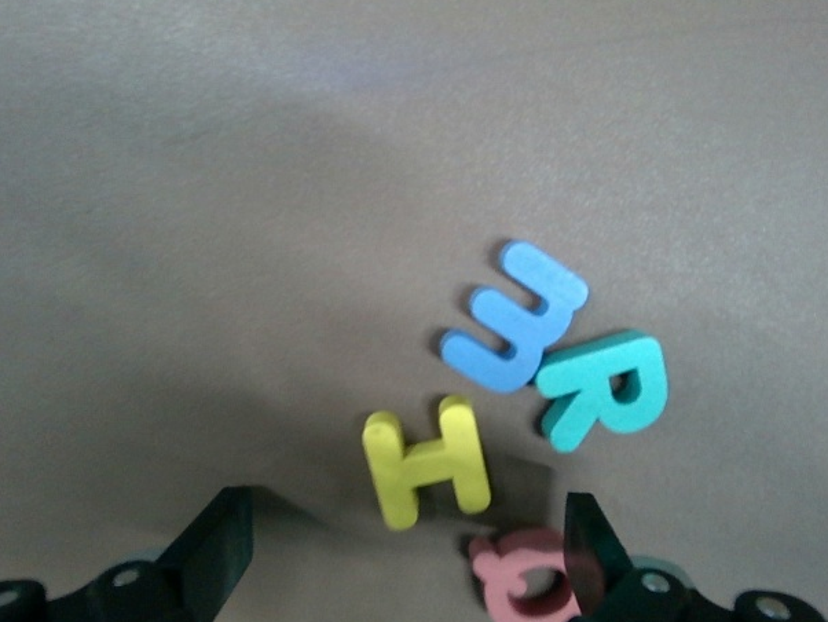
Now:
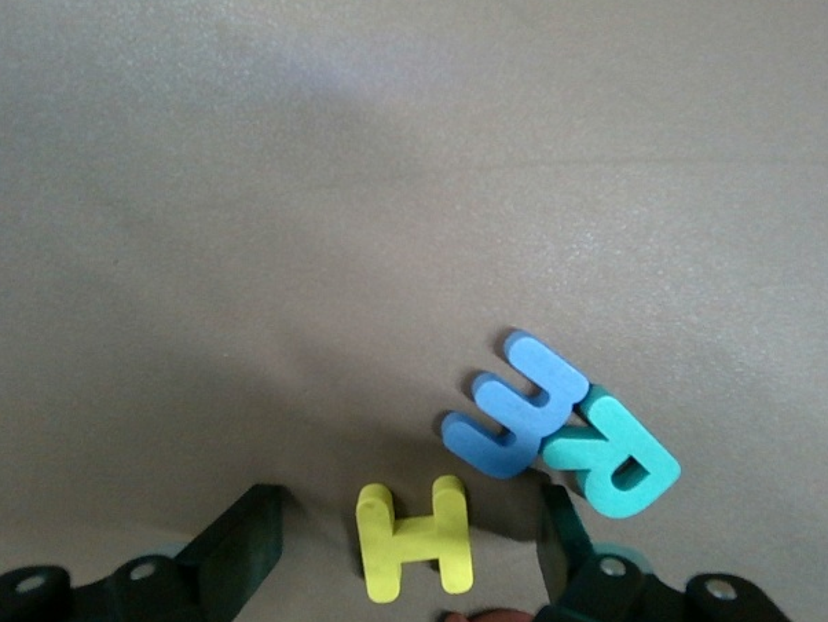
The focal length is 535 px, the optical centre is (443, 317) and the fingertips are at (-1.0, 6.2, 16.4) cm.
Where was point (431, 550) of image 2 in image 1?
[444, 470]
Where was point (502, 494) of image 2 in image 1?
[508, 408]
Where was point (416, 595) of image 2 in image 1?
[436, 521]
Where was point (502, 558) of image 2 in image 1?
[517, 471]
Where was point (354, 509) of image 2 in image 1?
[360, 440]
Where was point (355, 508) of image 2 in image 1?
[362, 437]
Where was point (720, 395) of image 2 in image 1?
[722, 282]
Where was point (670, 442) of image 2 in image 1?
[676, 337]
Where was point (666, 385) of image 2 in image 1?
[665, 278]
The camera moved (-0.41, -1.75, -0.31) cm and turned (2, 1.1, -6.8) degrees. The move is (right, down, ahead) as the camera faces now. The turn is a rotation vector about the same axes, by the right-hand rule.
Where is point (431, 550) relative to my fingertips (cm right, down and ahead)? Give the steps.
Match in image 1: (444, 470)
Lens distortion: small
Without the rotation = (444, 470) rotated by (-2, -1.1, 6.8) degrees = (414, 489)
Disparity in y = 489 − 550 = -61 px
Pixels from centre = 489 − 317 = 172 px
Depth = (focal length × move down − pixels from centre × move ahead) ÷ disparity = (535 × (-1.75) − 172 × (-0.31)) ÷ (-61) = (-936.25 − (-53.32)) ÷ (-61) = -882.93 ÷ (-61) = 14.5 cm
Right of the camera = (x − centre x) × depth ÷ focal length = (431 − 443) × 14.5 ÷ 535 = -0.3 cm
Down from the camera = (y − centre y) × depth ÷ focal length = (550 − 317) × 14.5 ÷ 535 = 6.3 cm
Offset = (right, down, depth) − fingertips = (-0.3, 6.3, 14.5) − (-1.0, 6.2, 16.4) = (0.7, 0.1, -1.9) cm
Is that point where the fingertips would close? yes
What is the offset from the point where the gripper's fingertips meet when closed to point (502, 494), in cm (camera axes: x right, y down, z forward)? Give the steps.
Match in image 1: (508, 408)
Lens distortion: small
Without the rotation = (508, 408) rotated by (-2, -1.1, 6.8) degrees = (486, 434)
Disparity in y = 434 − 494 = -60 px
Pixels from centre = 434 − 317 = 117 px
Depth = (focal length × move down − pixels from centre × move ahead) ÷ disparity = (535 × (-1.75) − 117 × (-0.31)) ÷ (-60) = (-936.25 − (-36.27)) ÷ (-60) = -899.98 ÷ (-60) = 15.0 cm
Right of the camera = (x − centre x) × depth ÷ focal length = (502 − 443) × 15.0 ÷ 535 = 1.7 cm
Down from the camera = (y − centre y) × depth ÷ focal length = (494 − 317) × 15.0 ÷ 535 = 5.0 cm
Offset = (right, down, depth) − fingertips = (1.7, 5.0, 15.0) − (-1.0, 6.2, 16.4) = (2.7, -1.2, -1.4) cm
Is that point where the fingertips would close? maybe
